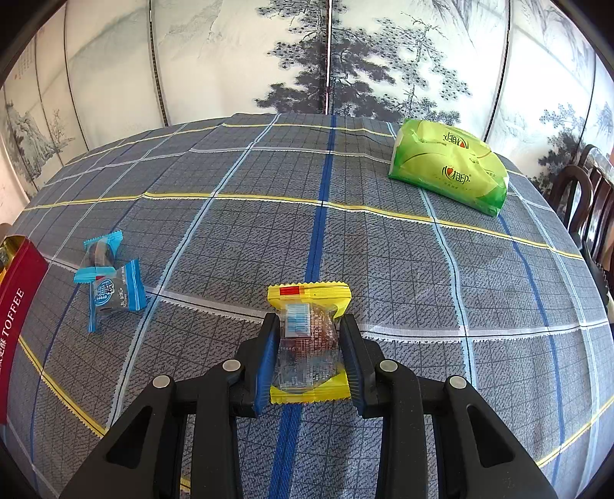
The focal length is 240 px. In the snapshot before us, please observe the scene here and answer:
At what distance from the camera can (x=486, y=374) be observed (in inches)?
4.05

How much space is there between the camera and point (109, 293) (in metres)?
0.114

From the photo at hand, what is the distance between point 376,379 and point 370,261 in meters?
0.097

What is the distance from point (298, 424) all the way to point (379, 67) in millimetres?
630

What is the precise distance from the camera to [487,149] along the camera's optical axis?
0.625ft

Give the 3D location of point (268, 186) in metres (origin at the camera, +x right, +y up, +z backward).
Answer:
(-0.038, 0.071, -0.217)

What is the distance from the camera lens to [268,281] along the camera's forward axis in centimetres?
14.7

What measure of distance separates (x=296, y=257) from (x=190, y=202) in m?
0.125

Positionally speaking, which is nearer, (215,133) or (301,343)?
(301,343)

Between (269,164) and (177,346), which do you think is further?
(269,164)

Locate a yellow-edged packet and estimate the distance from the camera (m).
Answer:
(309, 342), 0.100 m

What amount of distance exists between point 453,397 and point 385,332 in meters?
0.069

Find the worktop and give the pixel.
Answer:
(384,269)

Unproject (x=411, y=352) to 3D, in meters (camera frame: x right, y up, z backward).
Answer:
(0.059, -0.052, -0.118)

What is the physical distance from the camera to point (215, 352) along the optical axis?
117 mm

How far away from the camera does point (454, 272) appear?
0.153 m

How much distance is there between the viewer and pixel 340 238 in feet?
0.563

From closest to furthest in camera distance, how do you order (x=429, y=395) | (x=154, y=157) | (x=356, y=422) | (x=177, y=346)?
(x=429, y=395)
(x=356, y=422)
(x=177, y=346)
(x=154, y=157)

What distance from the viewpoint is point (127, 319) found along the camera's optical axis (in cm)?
12.4
